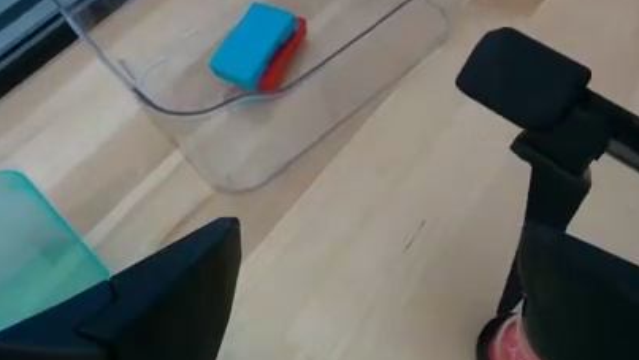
> Out of the point at column 414, row 254 and the point at column 635, row 130, which one is the farther away?
the point at column 414, row 254
> How far are the point at column 363, row 317 and the point at column 330, row 333 from each other in metres?
approximately 0.021 meters
> What distance separates the point at column 363, row 317 from the camera in metres?
approximately 0.298 meters
> Measure the point at column 414, row 254 to the point at column 635, row 91, straight line. Give it in metres.
approximately 0.206 meters
> Judging from the image, how far is the point at column 138, row 341 from the point at column 441, row 357 in metres?
approximately 0.249 meters
> depth from camera for the point at column 635, row 91
Give it in metres.
approximately 0.359 meters
> Depth of the point at column 330, row 333 from the viewer in metres?
approximately 0.295 meters
> I want to know how far the point at column 441, row 357 is from the camera. Give it in metres.
approximately 0.285 meters
